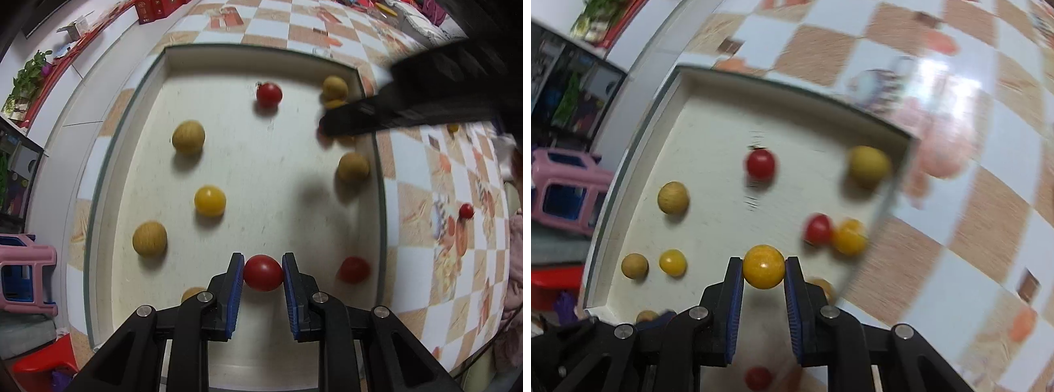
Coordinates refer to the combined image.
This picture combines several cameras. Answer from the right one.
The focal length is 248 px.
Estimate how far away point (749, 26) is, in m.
0.213
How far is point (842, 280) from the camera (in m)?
0.154
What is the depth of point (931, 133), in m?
0.142
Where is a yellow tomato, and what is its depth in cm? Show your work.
Pixel: (763, 265)
Edge pixels: (763, 245), (763, 290)
Apparent size = 290 - 245 = 45 px
True size ≈ 2.2 cm
Depth = focal length * true size / apparent size = 248 * 2.2 / 45 = 12.1 cm
